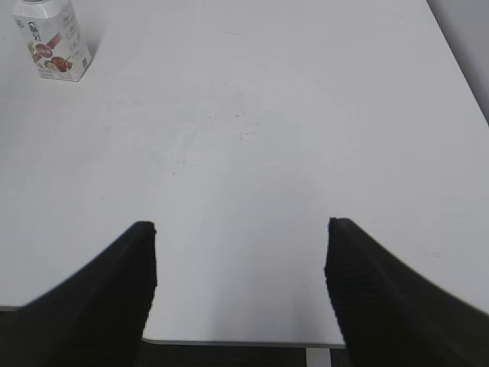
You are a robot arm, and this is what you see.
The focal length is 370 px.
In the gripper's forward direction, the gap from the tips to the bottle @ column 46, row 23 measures 355 mm.
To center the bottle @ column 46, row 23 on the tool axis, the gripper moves 210 mm left and 47 mm up.
